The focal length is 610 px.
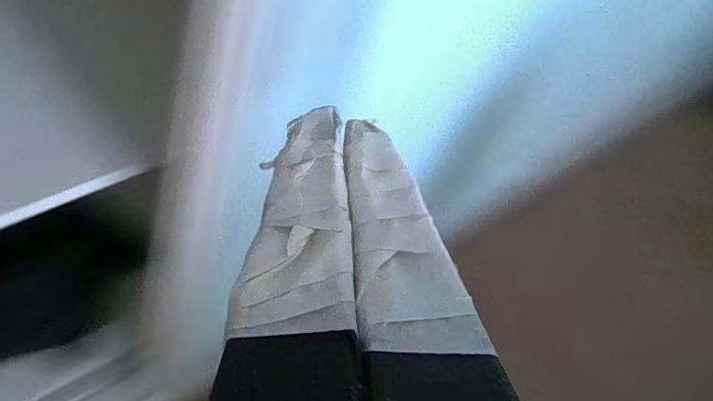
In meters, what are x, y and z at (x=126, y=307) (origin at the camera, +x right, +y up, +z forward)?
(-0.358, -0.166, 0.913)

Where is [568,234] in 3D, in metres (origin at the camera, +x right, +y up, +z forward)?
(0.524, -0.081, 1.600)

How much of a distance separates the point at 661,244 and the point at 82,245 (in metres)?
1.438

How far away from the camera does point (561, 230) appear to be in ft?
5.262

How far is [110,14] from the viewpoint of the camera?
0.725 metres

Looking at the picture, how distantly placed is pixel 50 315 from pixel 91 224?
0.169 metres

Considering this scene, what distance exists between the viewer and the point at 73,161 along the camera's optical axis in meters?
0.570

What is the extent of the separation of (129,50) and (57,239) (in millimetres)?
350

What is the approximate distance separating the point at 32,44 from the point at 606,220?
1.476 meters

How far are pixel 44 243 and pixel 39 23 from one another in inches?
13.44

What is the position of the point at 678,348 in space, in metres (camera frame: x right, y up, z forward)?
(0.703, -0.322, 1.453)

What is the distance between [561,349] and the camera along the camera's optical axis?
4.440ft

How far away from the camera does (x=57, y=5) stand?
70.9 centimetres

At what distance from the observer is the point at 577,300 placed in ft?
4.779

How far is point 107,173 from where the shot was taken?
569 millimetres

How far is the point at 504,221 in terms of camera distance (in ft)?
5.103

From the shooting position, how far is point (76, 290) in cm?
84.4
